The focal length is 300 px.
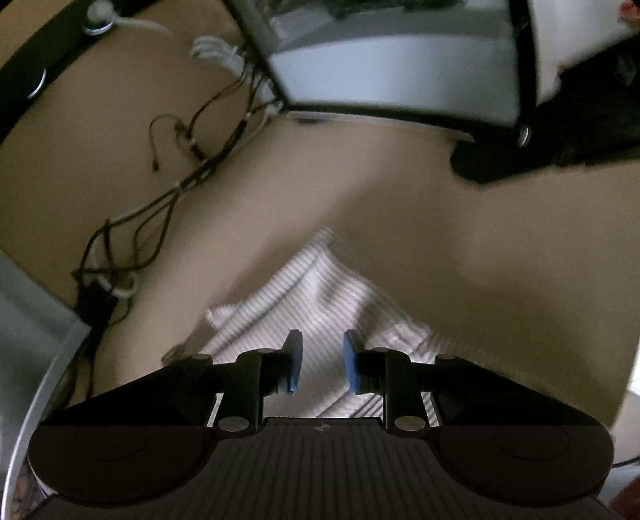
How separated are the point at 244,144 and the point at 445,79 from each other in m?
0.327

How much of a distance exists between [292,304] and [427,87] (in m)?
0.227

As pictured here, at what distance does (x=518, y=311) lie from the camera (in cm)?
15.3

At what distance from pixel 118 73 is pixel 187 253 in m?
0.277

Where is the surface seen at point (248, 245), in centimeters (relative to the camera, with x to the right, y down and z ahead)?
(-7.6, -1.5, 29.3)

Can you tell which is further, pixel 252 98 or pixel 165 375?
pixel 252 98

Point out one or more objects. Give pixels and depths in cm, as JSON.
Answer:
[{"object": "dark block", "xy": [520, 160], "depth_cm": 19.9}, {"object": "tan counter", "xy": [459, 224], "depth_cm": 20.5}]

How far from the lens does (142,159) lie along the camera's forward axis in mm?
347

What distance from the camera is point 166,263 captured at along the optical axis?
0.341 metres

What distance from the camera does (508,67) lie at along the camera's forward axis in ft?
0.503

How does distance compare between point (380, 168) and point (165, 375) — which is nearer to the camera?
point (165, 375)

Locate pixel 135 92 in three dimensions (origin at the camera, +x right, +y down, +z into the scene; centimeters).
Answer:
(-26.1, -23.0, 29.9)

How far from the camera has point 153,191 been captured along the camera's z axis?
14.78 inches

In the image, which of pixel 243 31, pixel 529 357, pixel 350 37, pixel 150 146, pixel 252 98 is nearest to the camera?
pixel 529 357

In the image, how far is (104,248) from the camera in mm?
318

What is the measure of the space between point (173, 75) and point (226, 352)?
0.383 m

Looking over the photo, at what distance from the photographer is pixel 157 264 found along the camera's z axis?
348 mm

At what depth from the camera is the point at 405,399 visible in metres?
0.069
